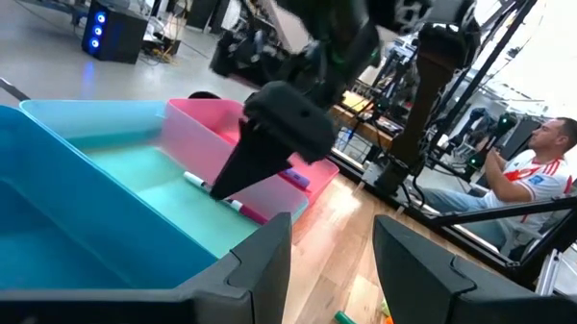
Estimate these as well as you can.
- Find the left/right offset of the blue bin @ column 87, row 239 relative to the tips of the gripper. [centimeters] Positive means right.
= -19.8
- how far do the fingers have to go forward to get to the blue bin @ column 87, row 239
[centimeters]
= 12.8
